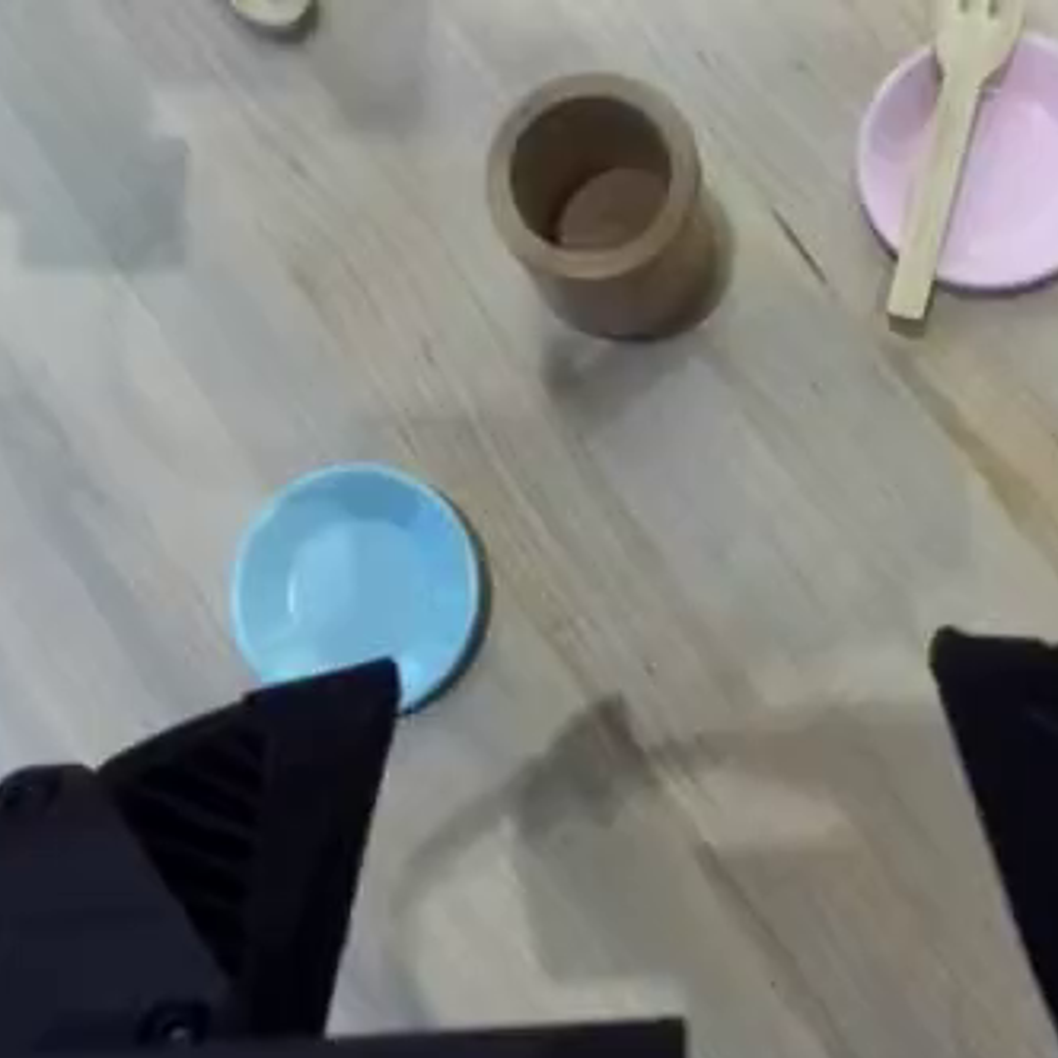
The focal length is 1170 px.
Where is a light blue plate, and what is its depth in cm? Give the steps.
Location: (358, 568)
Endpoints: (236, 556), (483, 607)
Apparent size = √((483 − 236)² + (607 − 556)²) = 252 px
Actual size ≈ 8.1 cm
Distance = focal length × actual size ÷ apparent size = 1170 × 8.1 ÷ 252 = 37.6 cm
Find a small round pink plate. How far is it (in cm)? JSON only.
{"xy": [1050, 154], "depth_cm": 35.0}
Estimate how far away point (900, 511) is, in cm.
35.1
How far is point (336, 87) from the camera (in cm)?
38.4
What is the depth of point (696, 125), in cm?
36.9
